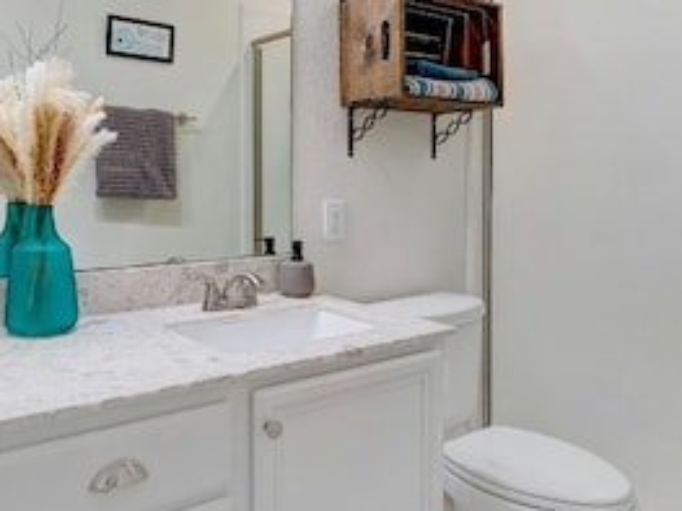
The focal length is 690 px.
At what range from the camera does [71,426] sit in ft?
3.25

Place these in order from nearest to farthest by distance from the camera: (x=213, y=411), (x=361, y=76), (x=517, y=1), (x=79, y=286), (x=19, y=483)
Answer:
1. (x=19, y=483)
2. (x=213, y=411)
3. (x=79, y=286)
4. (x=361, y=76)
5. (x=517, y=1)

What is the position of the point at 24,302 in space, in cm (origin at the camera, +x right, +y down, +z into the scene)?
(-60, 8, 128)

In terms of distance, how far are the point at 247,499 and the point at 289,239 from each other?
0.79m

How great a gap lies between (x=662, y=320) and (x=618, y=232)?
27cm

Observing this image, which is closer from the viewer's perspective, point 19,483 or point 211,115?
point 19,483

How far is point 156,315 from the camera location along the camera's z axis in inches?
60.7

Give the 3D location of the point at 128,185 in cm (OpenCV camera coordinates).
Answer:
(-50, -17, 158)

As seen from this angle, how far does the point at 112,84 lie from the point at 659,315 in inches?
63.4

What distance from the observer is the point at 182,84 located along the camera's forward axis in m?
1.64

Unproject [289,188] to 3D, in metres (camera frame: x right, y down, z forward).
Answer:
(-0.15, -0.19, 1.85)

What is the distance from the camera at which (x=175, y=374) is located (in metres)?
1.10

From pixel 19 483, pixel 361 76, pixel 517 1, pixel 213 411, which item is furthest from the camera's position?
pixel 517 1

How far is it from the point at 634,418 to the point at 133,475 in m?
1.60

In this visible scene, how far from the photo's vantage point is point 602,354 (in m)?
2.20

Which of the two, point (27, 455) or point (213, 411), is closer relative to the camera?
point (27, 455)

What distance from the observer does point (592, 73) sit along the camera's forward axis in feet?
7.04

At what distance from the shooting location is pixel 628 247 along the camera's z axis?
2.11m

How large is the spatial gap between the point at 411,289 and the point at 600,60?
0.90 meters

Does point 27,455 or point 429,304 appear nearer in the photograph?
point 27,455

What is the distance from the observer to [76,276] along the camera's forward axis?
4.80ft

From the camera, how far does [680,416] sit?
2.06 meters

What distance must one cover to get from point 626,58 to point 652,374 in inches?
36.0
